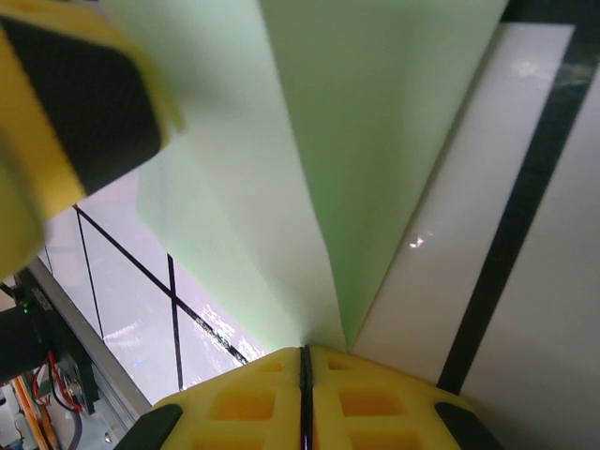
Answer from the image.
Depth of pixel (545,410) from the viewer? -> 5.7 cm, roughly.
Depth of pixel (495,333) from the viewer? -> 5.9 cm, roughly.
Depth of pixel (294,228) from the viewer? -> 8.4 cm, roughly.
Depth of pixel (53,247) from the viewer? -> 27.2 cm, roughly.
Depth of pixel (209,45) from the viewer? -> 8.1 cm, roughly.
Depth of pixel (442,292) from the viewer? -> 6.4 cm, roughly.
